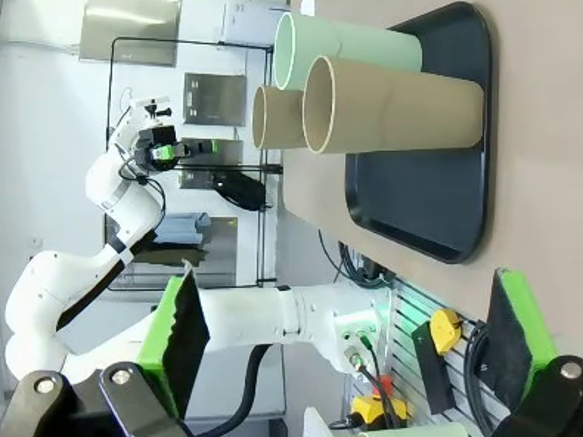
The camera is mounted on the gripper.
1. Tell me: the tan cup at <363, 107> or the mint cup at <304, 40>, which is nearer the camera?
tan cup
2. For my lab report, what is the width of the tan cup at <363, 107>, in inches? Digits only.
2.7
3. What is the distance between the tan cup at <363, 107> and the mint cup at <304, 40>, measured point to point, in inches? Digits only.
5.7
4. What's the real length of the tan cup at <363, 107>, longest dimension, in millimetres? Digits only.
168
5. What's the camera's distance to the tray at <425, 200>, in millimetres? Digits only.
594
